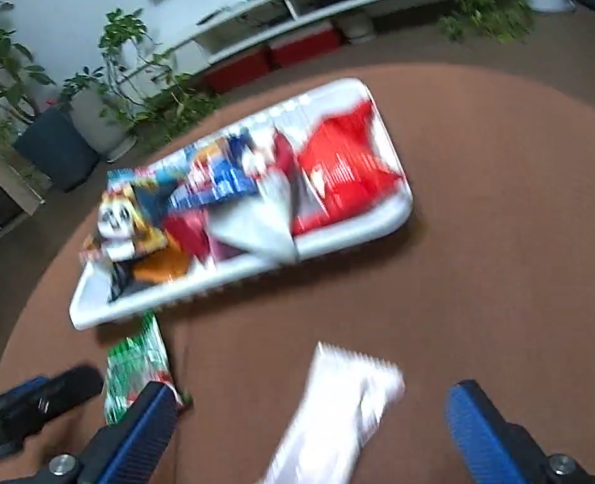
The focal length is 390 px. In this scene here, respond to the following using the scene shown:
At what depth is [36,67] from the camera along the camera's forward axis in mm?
1857

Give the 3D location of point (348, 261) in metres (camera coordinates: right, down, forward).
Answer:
(0.031, 0.011, 0.231)

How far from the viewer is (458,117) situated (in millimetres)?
286

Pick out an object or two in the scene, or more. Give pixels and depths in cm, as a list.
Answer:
- green packet (136,373): 22.3 cm
- tray (372,227): 20.4 cm
- white packet (315,455): 15.1 cm

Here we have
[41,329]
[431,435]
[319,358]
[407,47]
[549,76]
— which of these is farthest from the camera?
[407,47]

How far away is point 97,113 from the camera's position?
1997 mm

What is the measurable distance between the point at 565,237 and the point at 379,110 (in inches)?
8.37

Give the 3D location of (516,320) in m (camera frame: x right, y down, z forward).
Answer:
(0.104, 0.035, 0.161)

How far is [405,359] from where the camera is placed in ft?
0.570

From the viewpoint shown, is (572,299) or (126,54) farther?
(126,54)

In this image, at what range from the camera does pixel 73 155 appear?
2178mm

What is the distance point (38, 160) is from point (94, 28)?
930 mm

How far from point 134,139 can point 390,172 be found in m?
2.357

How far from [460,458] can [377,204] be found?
13.5cm

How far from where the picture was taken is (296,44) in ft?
6.046

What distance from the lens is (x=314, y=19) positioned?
66.39 inches

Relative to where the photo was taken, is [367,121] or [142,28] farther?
[142,28]

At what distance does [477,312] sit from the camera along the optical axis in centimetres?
17.3
